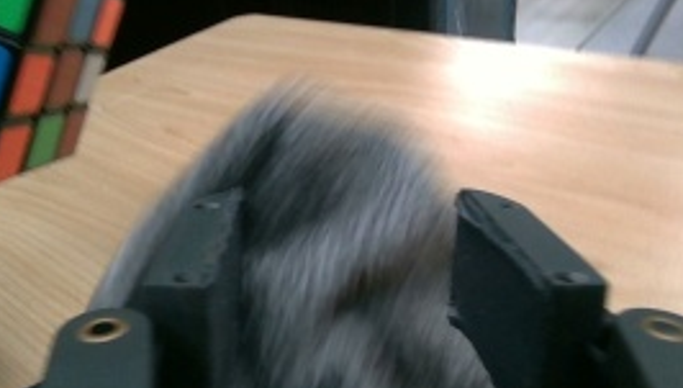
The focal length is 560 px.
<question>Compute the norm of the vector from point (576, 283) to point (463, 178). In m, please.</question>
<answer>0.252 m.</answer>
<question>Compute the norm of the vector from point (57, 142) to point (42, 34). In m, please.</question>
<answer>0.039 m.</answer>
<question>Compute the norm of the vector from point (627, 206) to point (496, 21). In m, please.</question>
<answer>1.755 m.</answer>
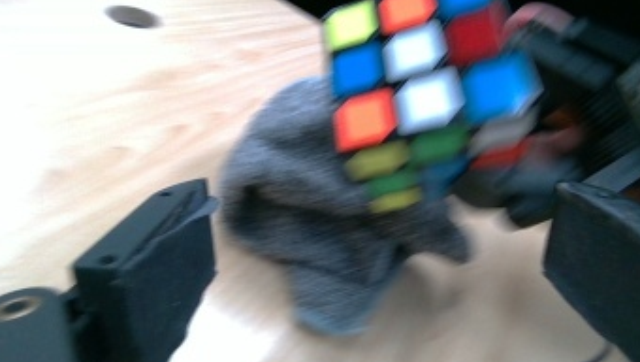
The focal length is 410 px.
<question>Compute the norm of the vector from point (125, 321) to the cloth at (317, 213). In m, please.</question>
<answer>0.163 m.</answer>
<question>Compute the norm of the vector from point (204, 300) to point (100, 49). In m, please.</question>
<answer>0.255 m.</answer>
<question>Compute the norm of the vector from point (262, 6) to the cube at (420, 72). In m, please.</question>
<answer>0.468 m.</answer>
